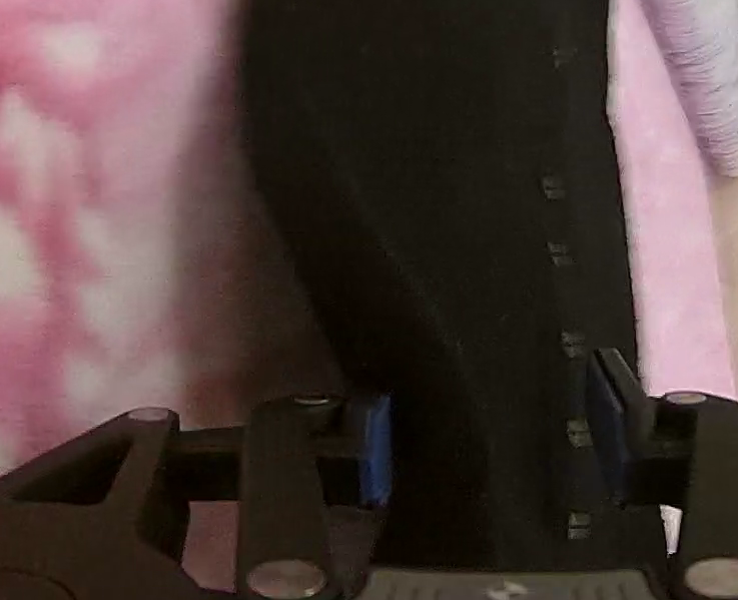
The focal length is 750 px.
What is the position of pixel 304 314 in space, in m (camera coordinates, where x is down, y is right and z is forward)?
(0.003, -0.016, 0.186)

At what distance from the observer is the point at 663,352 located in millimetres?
686

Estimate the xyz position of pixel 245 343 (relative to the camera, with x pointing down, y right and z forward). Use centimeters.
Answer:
(1.0, -2.7, 16.9)

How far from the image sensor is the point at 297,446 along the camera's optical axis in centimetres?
9.8

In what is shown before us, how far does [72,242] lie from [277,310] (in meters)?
0.058

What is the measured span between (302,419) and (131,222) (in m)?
0.063

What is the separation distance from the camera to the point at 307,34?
18.9 centimetres

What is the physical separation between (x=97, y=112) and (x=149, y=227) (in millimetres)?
25

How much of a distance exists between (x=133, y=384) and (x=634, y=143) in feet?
2.296

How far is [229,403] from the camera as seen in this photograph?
162mm

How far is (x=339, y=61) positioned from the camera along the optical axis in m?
0.198

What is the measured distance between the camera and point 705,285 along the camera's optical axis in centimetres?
107.7

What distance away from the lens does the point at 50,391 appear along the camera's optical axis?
12.5cm

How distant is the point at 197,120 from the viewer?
0.166 metres

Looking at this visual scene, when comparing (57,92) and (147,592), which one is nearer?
(147,592)

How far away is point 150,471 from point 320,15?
142 mm

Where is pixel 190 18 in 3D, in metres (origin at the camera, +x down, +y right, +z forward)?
(-0.063, -0.043, 0.167)

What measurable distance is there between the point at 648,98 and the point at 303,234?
0.847 metres

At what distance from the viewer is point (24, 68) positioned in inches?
4.86

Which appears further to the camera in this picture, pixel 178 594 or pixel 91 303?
pixel 91 303
